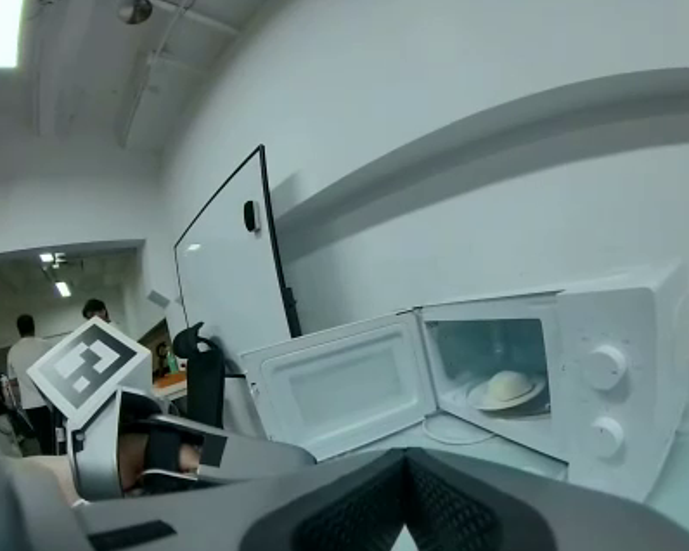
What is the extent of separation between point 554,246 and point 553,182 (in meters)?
0.19

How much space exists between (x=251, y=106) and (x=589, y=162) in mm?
1561

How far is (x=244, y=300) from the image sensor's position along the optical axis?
44.67 inches

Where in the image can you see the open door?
[338,383]

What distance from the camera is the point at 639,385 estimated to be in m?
0.12

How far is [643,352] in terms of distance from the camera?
0.12 metres

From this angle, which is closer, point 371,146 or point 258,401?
point 258,401

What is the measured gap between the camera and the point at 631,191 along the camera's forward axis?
17.65 inches

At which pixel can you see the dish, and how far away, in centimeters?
(508, 390), 36.8 centimeters

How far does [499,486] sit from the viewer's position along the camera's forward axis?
0.05m

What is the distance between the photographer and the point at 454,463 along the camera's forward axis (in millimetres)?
72

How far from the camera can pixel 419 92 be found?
2.364ft

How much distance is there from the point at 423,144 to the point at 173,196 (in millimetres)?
2388

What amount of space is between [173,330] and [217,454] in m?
3.04

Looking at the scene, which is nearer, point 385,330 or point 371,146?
point 385,330

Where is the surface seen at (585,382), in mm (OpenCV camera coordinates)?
(232, 99, 172)

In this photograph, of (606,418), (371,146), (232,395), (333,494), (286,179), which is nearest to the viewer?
(333,494)

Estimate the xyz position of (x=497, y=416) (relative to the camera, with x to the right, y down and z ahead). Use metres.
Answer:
(0.256, 0.240, 0.354)

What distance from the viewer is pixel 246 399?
1903 millimetres
